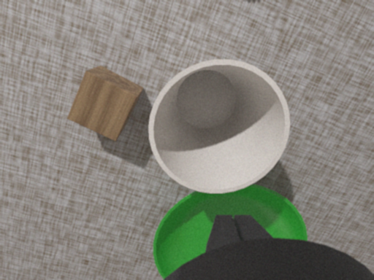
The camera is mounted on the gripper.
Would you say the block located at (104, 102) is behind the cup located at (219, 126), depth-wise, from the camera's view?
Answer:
No.
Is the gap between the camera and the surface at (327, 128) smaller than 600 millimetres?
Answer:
Yes.
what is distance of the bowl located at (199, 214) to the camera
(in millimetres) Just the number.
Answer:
300
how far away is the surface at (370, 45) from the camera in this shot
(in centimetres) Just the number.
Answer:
24.5
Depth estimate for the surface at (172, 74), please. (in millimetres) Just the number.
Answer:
249
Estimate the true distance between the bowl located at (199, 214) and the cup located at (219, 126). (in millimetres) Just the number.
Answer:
104
